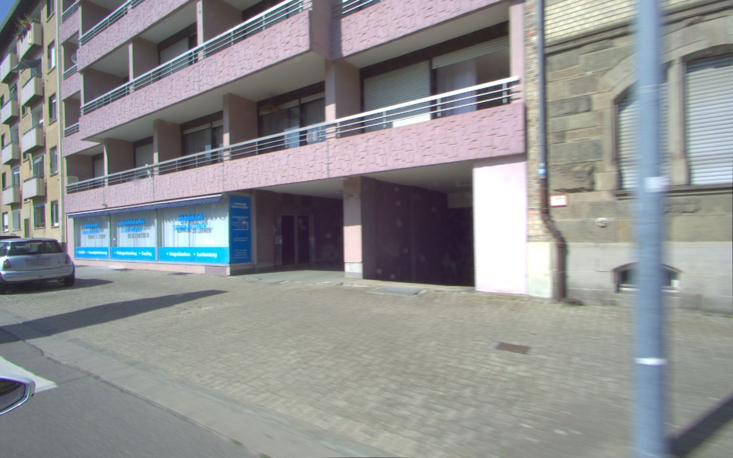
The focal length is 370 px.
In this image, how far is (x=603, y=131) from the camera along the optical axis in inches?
244

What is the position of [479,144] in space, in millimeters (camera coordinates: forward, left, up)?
(7308, -2193, 1715)

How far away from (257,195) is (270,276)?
2.87 m

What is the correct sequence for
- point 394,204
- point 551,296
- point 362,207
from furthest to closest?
1. point 394,204
2. point 362,207
3. point 551,296

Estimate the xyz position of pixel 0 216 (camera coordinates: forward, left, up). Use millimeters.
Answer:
(30452, 29807, 1550)

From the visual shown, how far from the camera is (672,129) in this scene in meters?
2.15

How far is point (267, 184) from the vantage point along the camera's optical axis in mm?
10782

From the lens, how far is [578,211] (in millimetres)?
6375

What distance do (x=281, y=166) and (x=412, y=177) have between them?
3.67 m

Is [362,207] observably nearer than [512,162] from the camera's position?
No

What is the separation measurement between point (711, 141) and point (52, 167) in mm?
27777

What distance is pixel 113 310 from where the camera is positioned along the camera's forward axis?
7.55m

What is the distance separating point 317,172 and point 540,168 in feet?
17.3

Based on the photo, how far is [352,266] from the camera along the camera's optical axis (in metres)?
10.4

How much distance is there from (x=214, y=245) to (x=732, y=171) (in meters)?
12.8

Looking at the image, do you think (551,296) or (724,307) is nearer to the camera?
(724,307)

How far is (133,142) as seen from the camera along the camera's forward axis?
17.6 m

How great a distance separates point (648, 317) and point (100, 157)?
78.1 feet

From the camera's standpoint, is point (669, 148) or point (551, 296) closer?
point (669, 148)

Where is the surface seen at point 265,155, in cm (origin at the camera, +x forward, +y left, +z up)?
(1307, 353, 271)

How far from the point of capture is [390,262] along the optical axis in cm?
1160

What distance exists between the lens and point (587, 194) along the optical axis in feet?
20.7

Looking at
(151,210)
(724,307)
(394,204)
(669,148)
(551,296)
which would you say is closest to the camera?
(669,148)
